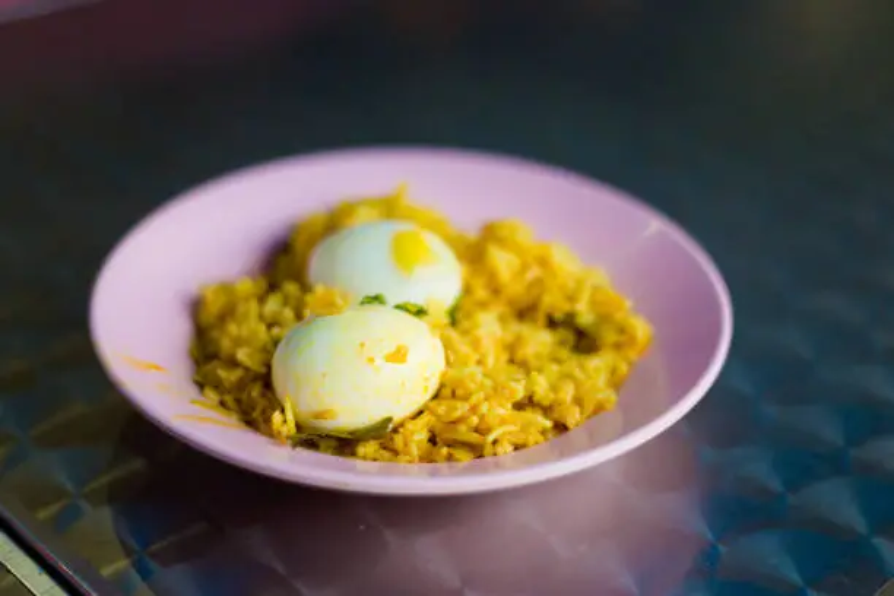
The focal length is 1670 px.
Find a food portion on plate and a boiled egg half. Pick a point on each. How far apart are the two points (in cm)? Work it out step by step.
Food portion on plate: pixel (412, 336), depth ≈ 52.6 cm
Boiled egg half: pixel (357, 370), depth ≈ 51.5 cm
Difference across the image ≈ 2.0 cm
Depth difference = 52.6 - 51.5 = 1.1 cm
Total distance = √(difference across the image² + depth difference²) = √(2.0² + 1.1²) = 2.3 cm
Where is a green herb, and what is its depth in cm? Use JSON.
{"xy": [345, 434], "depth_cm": 51.7}
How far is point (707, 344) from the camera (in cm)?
54.7
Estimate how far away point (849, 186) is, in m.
0.730
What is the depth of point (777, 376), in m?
0.596
